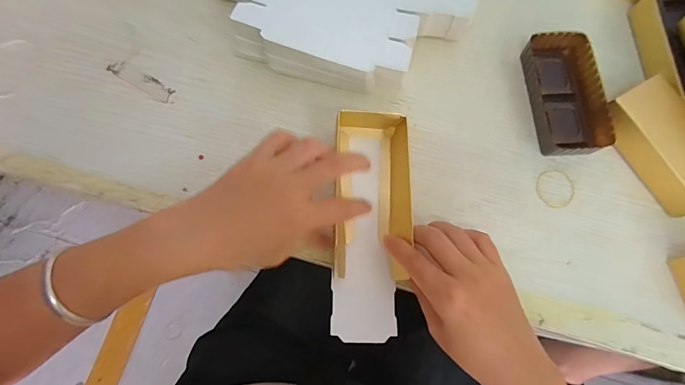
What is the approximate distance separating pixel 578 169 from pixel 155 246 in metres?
0.355

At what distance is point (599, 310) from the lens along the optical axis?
1.034 ft

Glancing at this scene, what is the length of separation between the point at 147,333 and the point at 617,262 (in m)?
1.035

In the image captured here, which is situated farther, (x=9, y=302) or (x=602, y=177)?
(x=602, y=177)

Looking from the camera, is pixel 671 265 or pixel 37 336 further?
pixel 671 265

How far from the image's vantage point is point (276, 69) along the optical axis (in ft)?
1.156

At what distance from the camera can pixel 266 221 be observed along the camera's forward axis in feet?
0.840

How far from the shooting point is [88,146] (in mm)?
335

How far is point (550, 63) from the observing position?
367 mm

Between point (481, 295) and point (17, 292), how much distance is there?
0.310 m

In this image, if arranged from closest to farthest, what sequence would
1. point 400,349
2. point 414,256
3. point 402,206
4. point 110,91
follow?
point 414,256, point 402,206, point 110,91, point 400,349

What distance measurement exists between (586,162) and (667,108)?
0.079 m

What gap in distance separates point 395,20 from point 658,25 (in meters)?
0.249

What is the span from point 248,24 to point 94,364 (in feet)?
3.357

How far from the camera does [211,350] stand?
0.478 m

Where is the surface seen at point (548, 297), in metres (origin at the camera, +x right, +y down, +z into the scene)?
(0.171, 0.087, 0.315)

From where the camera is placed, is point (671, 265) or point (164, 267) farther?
point (671, 265)

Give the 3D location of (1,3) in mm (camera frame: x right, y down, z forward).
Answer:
(-337, -187, 377)

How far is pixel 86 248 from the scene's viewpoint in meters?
0.255

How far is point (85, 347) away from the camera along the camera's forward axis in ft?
3.215

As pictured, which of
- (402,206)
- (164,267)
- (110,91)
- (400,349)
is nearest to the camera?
(164,267)

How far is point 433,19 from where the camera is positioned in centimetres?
34.8

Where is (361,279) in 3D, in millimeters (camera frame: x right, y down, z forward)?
(15, 72, 314)
